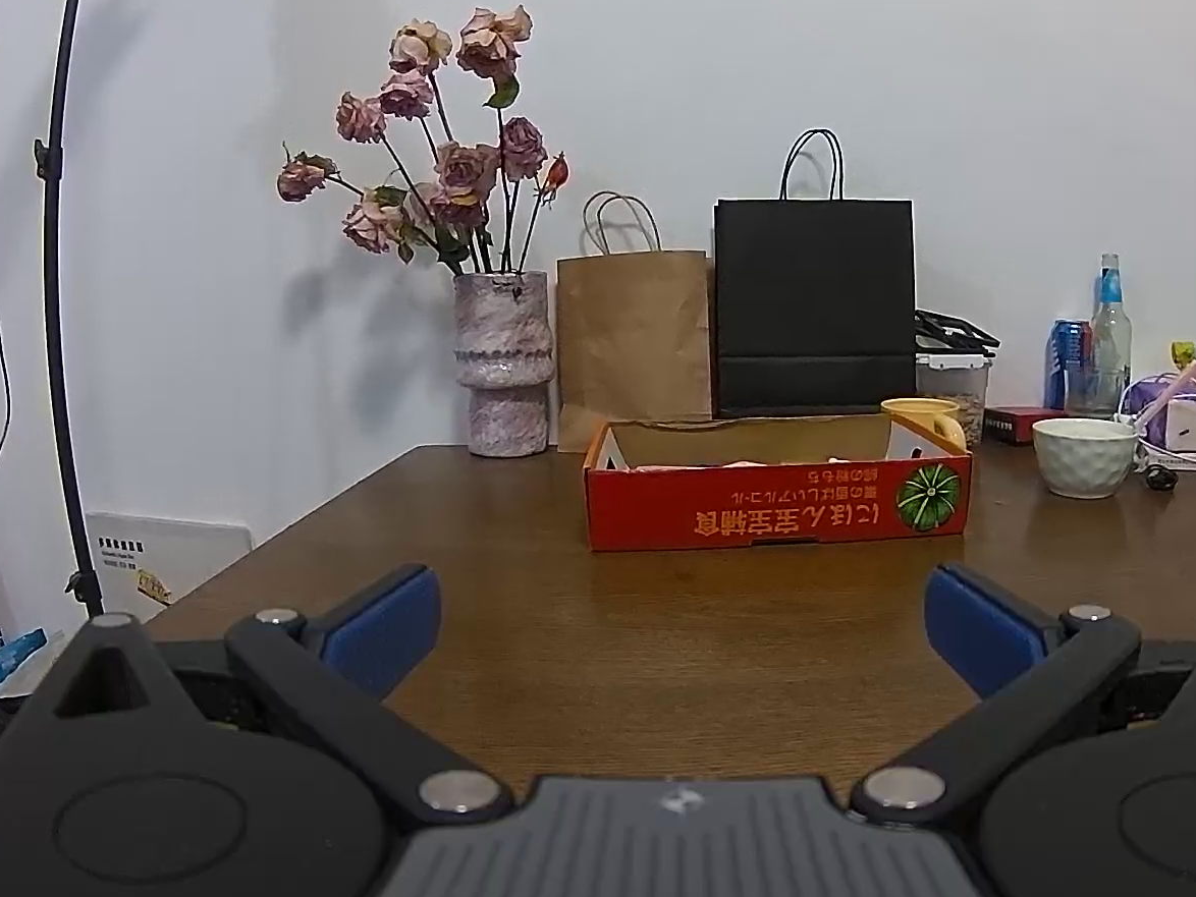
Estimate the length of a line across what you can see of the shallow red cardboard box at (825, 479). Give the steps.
Actual span ≈ 32.5 cm
Edges: (585, 488), (970, 475)
Apparent span = √((970 - 585)² + (488 - 475)²) = 385 px
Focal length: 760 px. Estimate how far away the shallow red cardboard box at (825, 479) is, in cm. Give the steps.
Distance from the camera = focal length × actual span / apparent span = 760 × 32.5 / 385 = 64.2 cm
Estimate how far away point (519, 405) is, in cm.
98.0
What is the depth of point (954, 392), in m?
0.96
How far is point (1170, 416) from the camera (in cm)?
77.8
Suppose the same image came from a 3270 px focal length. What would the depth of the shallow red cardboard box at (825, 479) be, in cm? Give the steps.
Distance from the camera = focal length × actual span / apparent span = 3270 × 32.5 / 385 = 276.0 cm
